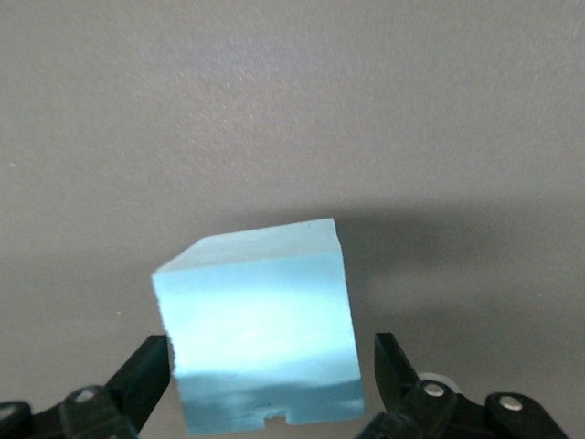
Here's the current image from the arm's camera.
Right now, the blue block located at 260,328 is 64 millimeters from the gripper tips.
